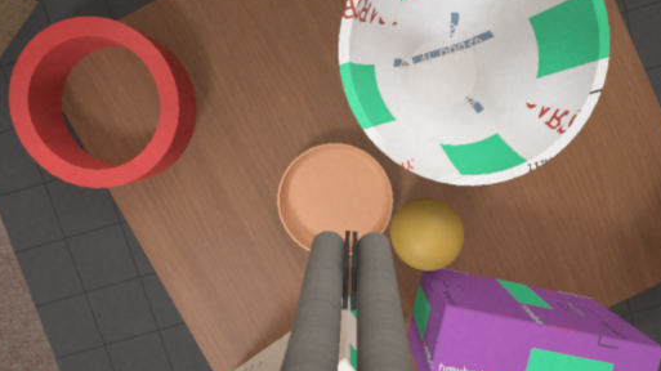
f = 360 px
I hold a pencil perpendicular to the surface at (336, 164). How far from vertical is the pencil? approximately 0 degrees
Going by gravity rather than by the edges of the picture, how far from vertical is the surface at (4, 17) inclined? approximately 0 degrees
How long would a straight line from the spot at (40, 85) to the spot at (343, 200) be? approximately 19.3 centimeters
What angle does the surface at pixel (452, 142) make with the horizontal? approximately 55 degrees
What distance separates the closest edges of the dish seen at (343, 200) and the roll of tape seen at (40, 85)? approximately 6.5 centimeters
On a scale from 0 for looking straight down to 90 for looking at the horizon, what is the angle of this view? approximately 9 degrees
